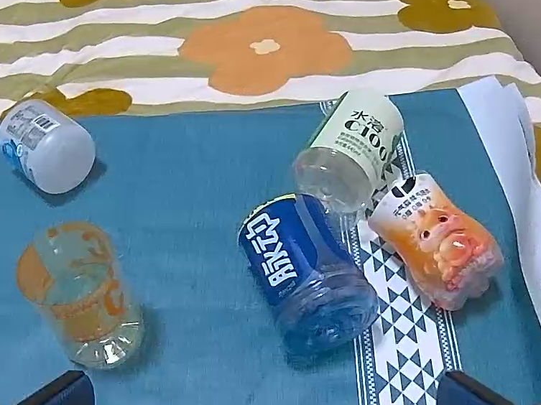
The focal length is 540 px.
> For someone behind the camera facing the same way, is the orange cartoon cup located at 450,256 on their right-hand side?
yes
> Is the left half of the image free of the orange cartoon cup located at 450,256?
yes
